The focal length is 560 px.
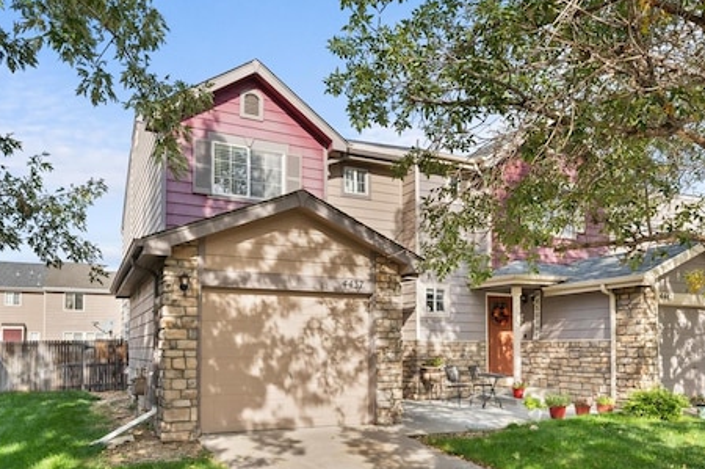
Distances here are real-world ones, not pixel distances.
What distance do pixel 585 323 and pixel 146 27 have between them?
1161 cm

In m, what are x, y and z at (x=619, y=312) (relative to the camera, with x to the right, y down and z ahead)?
(6.07, 1.79, 12.66)

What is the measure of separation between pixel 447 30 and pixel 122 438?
687 centimetres

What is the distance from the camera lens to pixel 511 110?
6162 millimetres

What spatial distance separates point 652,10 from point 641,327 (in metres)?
8.53

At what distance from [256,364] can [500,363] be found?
29.2ft

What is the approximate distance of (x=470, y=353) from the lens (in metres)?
14.4

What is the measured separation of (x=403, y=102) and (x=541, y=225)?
256 centimetres

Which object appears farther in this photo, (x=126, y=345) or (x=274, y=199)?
(x=126, y=345)

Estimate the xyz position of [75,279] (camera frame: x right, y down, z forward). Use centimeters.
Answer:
(-1583, 263, 3196)

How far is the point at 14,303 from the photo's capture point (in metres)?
30.5

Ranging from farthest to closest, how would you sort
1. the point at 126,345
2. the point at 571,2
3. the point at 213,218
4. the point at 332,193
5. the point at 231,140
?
the point at 126,345, the point at 332,193, the point at 231,140, the point at 213,218, the point at 571,2

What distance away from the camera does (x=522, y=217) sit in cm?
718

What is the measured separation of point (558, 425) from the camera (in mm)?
8966

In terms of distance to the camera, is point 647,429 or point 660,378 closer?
point 647,429

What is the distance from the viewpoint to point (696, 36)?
19.8 feet

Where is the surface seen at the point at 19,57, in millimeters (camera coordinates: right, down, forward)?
(-3686, -1950, 6321)

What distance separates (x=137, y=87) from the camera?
6.33m

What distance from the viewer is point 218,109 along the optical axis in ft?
39.1

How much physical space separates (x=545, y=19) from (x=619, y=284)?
8505mm

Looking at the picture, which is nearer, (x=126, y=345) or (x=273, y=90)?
(x=273, y=90)

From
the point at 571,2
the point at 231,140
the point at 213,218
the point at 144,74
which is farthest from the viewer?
the point at 231,140

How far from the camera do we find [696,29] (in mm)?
5916
